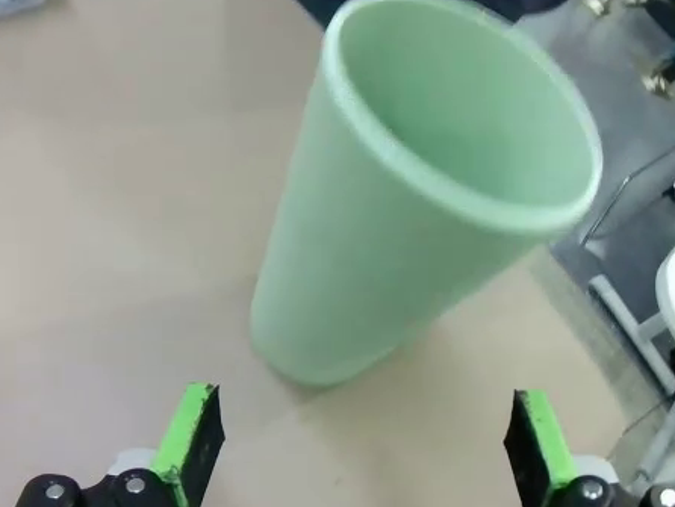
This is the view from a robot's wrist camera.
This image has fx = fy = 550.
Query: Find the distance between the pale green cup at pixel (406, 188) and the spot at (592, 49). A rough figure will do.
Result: 2.55 m
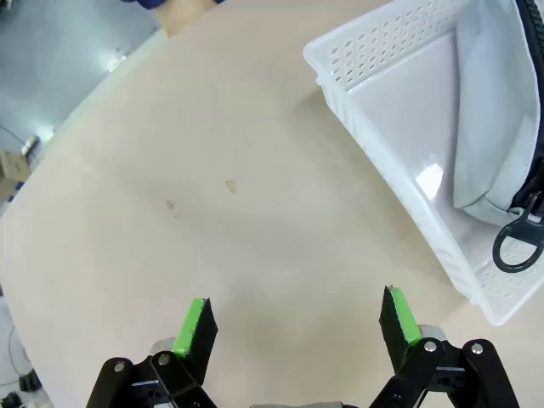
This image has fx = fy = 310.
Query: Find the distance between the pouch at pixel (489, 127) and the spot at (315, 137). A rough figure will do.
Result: 0.16 m
